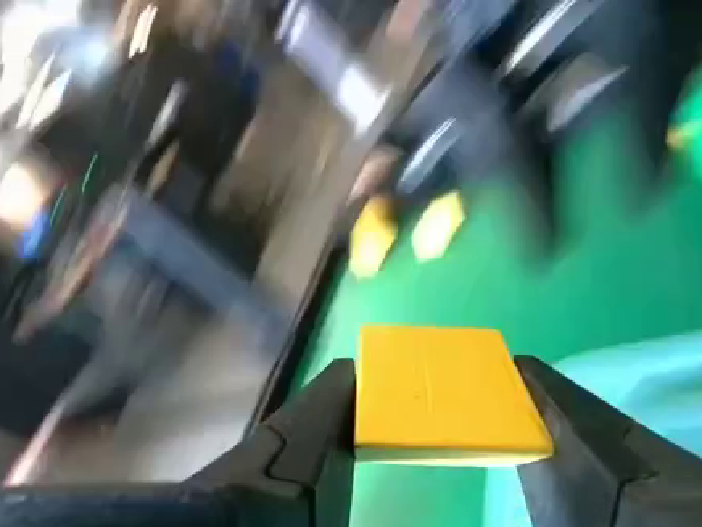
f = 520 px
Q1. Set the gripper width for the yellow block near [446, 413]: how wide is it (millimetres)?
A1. About 30 mm across.

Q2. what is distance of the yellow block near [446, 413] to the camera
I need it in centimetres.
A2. The camera is 8.4 cm from the yellow block near [446, 413].

